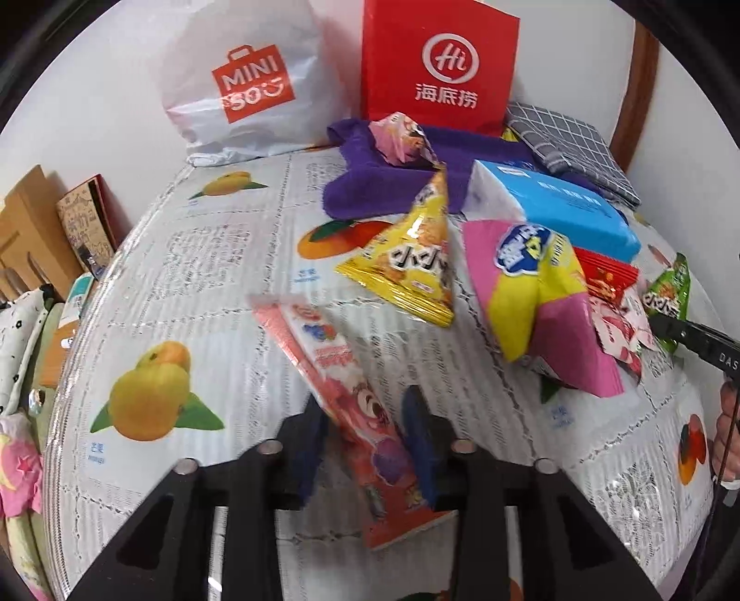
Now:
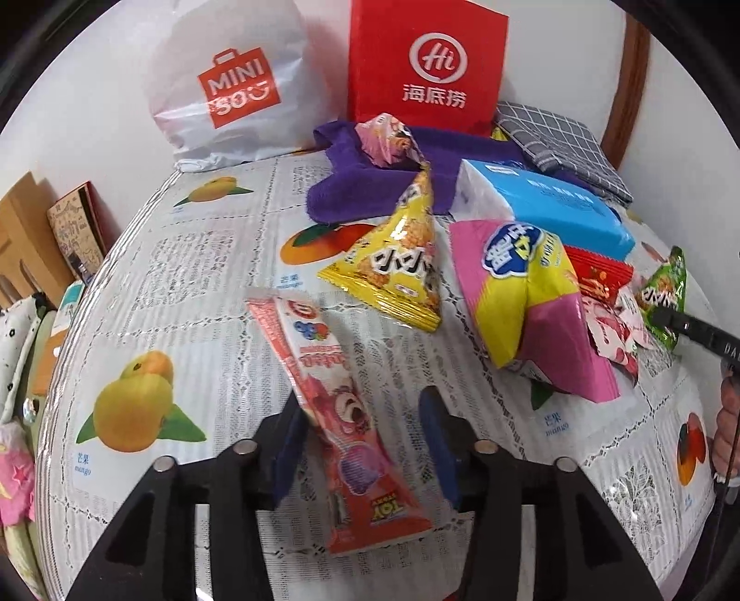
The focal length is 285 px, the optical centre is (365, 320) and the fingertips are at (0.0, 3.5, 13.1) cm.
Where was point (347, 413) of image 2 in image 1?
[369, 408]
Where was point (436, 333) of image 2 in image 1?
[450, 328]
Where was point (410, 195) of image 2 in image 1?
[427, 194]
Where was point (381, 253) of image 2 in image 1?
[399, 250]
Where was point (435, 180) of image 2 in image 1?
[449, 180]
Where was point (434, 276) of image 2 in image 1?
[448, 273]
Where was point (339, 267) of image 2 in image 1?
[356, 263]
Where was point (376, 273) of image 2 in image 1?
[393, 269]
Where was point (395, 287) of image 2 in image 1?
[411, 283]
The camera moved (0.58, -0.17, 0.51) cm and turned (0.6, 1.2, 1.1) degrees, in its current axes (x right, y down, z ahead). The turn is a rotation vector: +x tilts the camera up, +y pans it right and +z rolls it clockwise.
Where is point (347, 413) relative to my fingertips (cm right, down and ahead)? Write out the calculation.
In image 1: (369, 408)
Lens distortion: small
Without the rotation = (369, 408) rotated by (-0.6, -1.2, -1.1) degrees = (365, 411)
Parallax in x = 365 - 347 = 18 px
Pixels from centre = 365 - 365 = 0 px
Depth = (focal length · move right - pixels from centre · move ahead) / parallax = (285 · 0.58 - 0 · 0.51) / 18 = (165.3 - 0) / 18 = 165.3 / 18 = 9.2 cm
Right of the camera = (x - centre x) · depth / focal length = (347 - 365) · 9.2 / 285 = -0.6 cm
Down from the camera = (y - centre y) · depth / focal length = (413 - 320) · 9.2 / 285 = 3.0 cm
From the fingertips = (right, down, depth) - fingertips = (-0.6, 3.0, 9.2) - (0.0, 3.5, 13.1) = (-0.6, -0.5, -3.9) cm
If I closed now, would that point be between the fingertips? maybe
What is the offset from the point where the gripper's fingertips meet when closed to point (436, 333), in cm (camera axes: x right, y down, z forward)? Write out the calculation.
In image 1: (450, 328)
Lens distortion: small
Without the rotation = (450, 328) rotated by (-0.6, -1.2, -1.1) degrees = (444, 329)
Parallax in x = 444 - 436 = 8 px, too small to triangulate
Depth ≈ 15.1 cm
Right of the camera = (x - centre x) · depth / focal length = (436 - 365) · 15.1 / 285 = 3.8 cm
Down from the camera = (y - centre y) · depth / focal length = (333 - 320) · 15.1 / 285 = 0.7 cm
From the fingertips = (right, down, depth) - fingertips = (3.8, 0.7, 15.1) - (0.0, 3.5, 13.1) = (3.8, -2.8, 2.0) cm
If I closed now, would that point be between the fingertips? no
